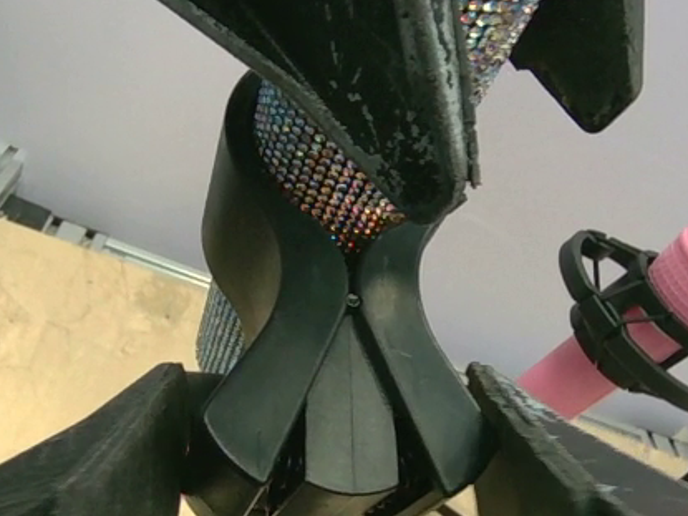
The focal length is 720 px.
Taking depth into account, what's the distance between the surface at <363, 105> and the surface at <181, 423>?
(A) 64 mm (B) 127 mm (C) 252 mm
A

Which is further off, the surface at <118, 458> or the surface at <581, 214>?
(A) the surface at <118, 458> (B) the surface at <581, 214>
B

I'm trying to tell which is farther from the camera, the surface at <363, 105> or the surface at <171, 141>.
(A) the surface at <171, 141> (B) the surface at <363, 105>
A

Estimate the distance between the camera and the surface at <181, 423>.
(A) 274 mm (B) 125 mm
B

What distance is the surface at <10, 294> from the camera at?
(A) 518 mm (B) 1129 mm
A

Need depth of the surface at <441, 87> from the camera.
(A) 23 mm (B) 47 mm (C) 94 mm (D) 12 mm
C

